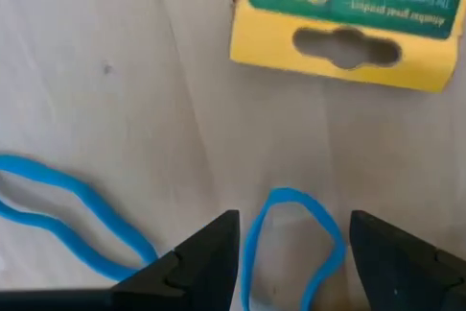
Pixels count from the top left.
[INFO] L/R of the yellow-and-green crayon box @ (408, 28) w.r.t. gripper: Right.
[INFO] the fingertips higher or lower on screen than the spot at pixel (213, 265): Higher.
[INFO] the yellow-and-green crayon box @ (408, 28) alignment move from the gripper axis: Right by 0.031 m, up by 0.063 m.
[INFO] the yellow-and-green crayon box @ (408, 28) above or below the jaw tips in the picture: Above.
